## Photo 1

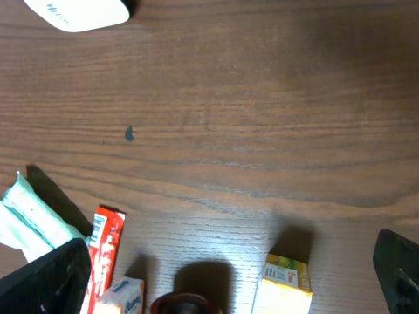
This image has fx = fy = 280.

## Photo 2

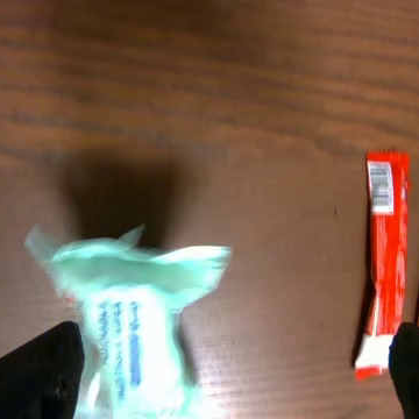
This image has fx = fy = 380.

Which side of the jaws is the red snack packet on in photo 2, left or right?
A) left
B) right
B
